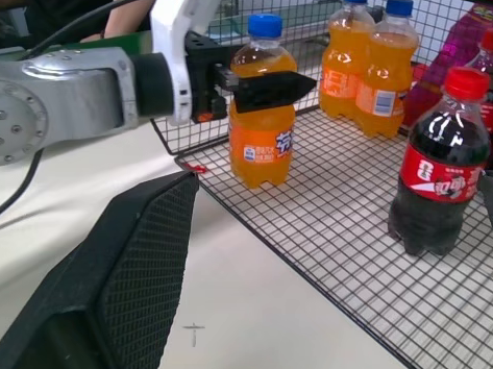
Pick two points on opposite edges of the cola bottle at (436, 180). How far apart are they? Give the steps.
Actual span ~ 15.8 cm
Edges: (412, 255), (474, 69)
Span in the image = sqrt((474 - 412)**2 + (255 - 69)**2) = 196 px
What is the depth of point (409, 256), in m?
0.354
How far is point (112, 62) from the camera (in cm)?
27.0
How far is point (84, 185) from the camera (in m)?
0.393
